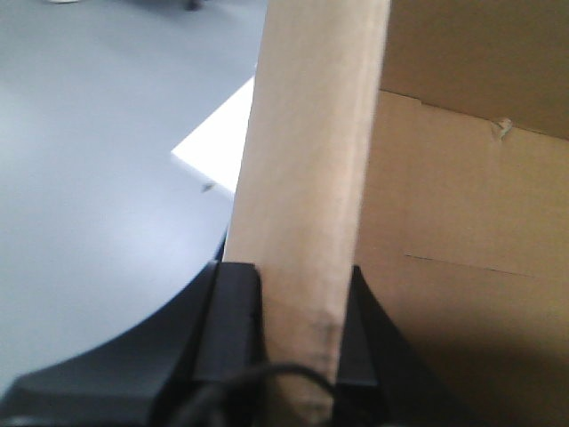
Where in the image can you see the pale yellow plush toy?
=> not in this picture
